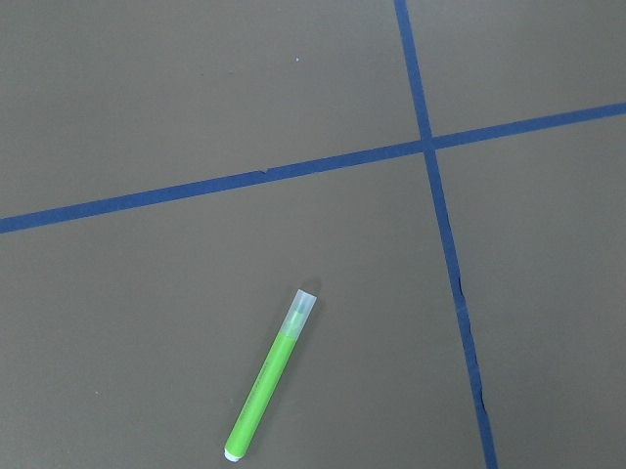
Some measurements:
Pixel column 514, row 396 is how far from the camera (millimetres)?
Looks like 385 mm.
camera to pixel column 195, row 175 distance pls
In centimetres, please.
33.8 cm, roughly.
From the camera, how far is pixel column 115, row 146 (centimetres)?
It's 32.8 cm away.
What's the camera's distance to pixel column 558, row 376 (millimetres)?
About 392 mm.
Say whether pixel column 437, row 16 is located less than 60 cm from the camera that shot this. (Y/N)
Y.
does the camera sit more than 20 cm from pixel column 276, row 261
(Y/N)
Y.
